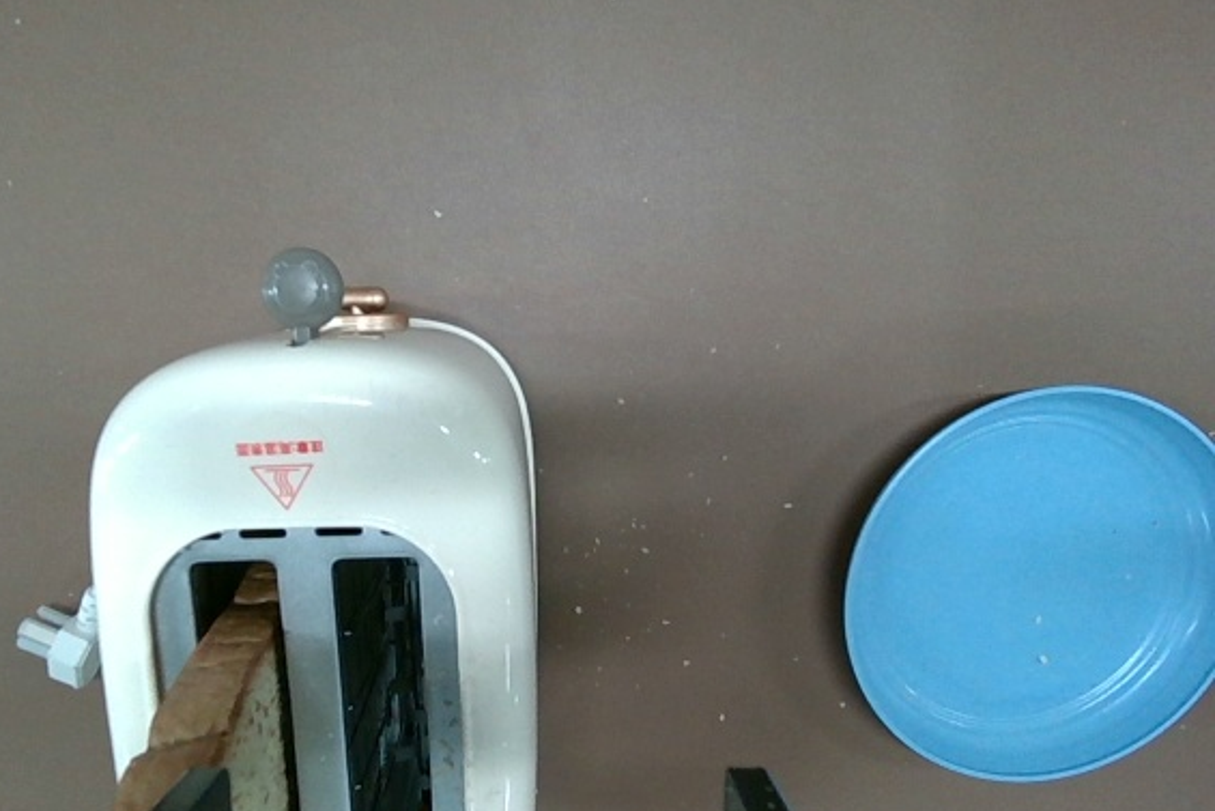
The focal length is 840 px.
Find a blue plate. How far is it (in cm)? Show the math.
Pixel: (1044, 581)
Edge pixels: (1028, 392), (1028, 781)
Apparent size = 781 - 392 = 389 px
Physical size ~ 19.7 cm
Depth = focal length * physical size / apparent size = 840 * 19.7 / 389 = 42.5 cm
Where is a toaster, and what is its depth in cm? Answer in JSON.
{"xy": [315, 461], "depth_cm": 23.1}
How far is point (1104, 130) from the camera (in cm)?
37.4
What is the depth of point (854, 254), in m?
0.383
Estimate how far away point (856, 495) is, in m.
0.407
